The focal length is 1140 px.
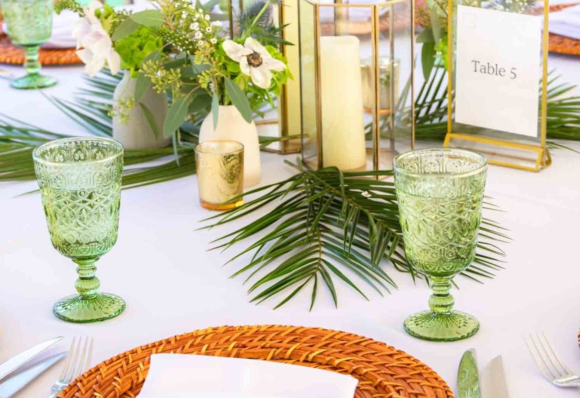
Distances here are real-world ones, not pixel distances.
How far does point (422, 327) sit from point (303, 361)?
139 mm

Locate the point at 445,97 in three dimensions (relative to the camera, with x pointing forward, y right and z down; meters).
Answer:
(1.73, 0.24, -0.15)

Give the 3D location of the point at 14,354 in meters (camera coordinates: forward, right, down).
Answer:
(1.06, -0.26, 0.15)

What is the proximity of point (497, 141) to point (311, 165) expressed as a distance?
0.26 meters

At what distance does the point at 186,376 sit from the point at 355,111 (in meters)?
0.60

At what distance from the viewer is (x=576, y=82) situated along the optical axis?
6.01 ft

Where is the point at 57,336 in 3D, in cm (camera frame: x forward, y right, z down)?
(108, -22, 13)

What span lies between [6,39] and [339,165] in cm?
94

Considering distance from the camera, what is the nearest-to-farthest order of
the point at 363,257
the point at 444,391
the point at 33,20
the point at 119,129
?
the point at 444,391 → the point at 363,257 → the point at 119,129 → the point at 33,20

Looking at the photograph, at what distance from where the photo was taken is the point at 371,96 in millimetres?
1478

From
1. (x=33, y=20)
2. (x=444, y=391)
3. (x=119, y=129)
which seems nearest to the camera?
(x=444, y=391)

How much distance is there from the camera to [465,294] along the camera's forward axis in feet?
3.78

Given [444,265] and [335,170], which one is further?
[335,170]

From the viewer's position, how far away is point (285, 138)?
161 centimetres

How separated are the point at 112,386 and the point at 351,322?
0.26 metres

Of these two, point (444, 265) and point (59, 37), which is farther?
point (59, 37)

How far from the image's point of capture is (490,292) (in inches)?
45.6

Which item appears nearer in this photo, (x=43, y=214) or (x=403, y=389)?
(x=403, y=389)

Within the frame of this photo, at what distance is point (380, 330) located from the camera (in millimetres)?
1082

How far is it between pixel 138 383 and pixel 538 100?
29.4 inches

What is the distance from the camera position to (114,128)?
1605 mm

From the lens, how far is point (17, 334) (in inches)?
43.2

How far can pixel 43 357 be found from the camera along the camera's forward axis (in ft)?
3.40
